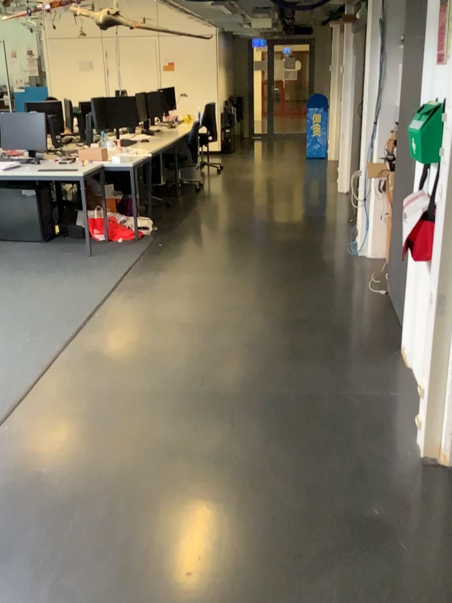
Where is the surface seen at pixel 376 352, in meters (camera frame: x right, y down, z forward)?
(0.86, 0.29, 3.90)

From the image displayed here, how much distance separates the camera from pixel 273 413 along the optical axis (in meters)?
3.24

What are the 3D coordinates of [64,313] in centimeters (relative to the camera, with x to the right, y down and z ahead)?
(-108, 8, 459)

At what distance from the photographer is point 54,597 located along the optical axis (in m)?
2.11

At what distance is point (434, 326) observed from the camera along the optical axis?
8.56 feet

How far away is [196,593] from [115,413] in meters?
1.30

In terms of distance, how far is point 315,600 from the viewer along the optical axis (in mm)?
2078

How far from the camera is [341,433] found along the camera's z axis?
305cm

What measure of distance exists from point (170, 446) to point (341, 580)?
3.47 ft

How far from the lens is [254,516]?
8.16 ft

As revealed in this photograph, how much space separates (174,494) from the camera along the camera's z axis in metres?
2.63

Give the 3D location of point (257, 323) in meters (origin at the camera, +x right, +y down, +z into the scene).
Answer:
(0.20, 0.14, 4.37)

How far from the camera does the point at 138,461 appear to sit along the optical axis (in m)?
2.86

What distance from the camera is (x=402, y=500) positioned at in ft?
8.40

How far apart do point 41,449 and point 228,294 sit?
223 centimetres
